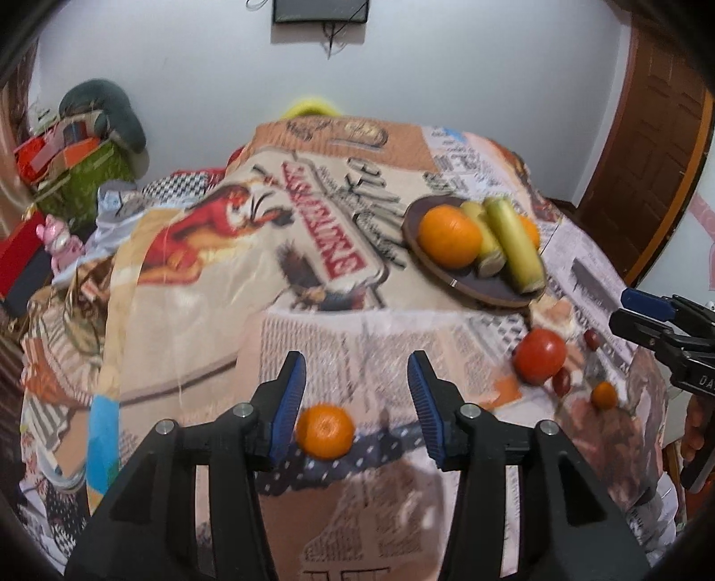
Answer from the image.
<question>Please tell me whether the spot at <524, 410> or the spot at <504, 86> is farther from the camera.</question>
<answer>That's the spot at <504, 86>.</answer>
<question>I need to know if the spot at <415, 306> is closer than 0.4 metres to the camera. Reply YES or NO.</question>
<answer>YES</answer>
<question>From the camera's point of view, which is nearer: the spot at <207, 127> or the spot at <525, 359>?</question>
<answer>The spot at <525, 359>.</answer>
<question>Depth to the spot at <382, 509>, please.</question>
<answer>It's roughly 0.131 metres from the lens.</answer>
<question>What is the true 3D distance from the spot at <524, 410> to the spot at <504, 86>?</question>
<answer>Somewhere around 1.623 metres.</answer>
<question>How far do you reckon the spot at <207, 127> is from the spot at <382, 509>?</question>
<answer>Somewhere around 1.467 metres.</answer>
<question>How far are the spot at <415, 306> and the spot at <506, 407> from each other?</question>
<answer>0.123 metres or so.</answer>
<question>depth of the spot at <506, 407></question>
<answer>Its depth is about 0.188 metres.</answer>
